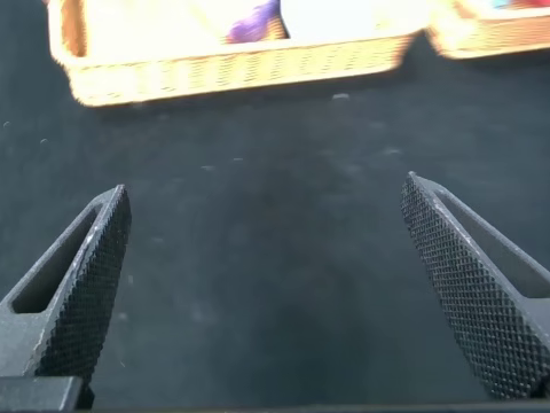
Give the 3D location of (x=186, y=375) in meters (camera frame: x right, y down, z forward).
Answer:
(-0.078, 0.147, 0.316)

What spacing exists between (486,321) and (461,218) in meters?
0.028

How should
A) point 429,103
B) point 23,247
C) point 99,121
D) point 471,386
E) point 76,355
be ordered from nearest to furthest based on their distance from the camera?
point 76,355
point 23,247
point 471,386
point 99,121
point 429,103

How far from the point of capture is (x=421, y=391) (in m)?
0.349

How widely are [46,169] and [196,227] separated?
0.170 meters

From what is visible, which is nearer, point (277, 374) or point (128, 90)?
point (277, 374)

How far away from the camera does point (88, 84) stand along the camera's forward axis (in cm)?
36.9

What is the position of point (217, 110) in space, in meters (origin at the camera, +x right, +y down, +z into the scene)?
(-0.067, -0.110, 0.420)

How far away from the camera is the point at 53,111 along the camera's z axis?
1.267 feet

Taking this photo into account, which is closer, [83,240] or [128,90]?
[83,240]

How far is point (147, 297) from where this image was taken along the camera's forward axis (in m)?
0.333

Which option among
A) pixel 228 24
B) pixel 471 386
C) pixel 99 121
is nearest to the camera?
pixel 471 386

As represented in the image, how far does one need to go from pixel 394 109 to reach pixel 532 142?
0.557 ft

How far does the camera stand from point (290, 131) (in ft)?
1.396

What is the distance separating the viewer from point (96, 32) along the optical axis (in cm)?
42.6

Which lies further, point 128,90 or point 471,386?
point 128,90

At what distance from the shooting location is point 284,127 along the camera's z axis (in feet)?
1.399

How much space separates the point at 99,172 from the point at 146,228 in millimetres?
81

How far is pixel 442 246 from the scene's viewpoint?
0.344 ft

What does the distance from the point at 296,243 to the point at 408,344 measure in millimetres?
140

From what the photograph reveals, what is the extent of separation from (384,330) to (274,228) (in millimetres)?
142

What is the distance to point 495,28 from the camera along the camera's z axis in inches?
18.45

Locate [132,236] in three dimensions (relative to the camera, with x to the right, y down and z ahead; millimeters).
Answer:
(-140, 30, 351)
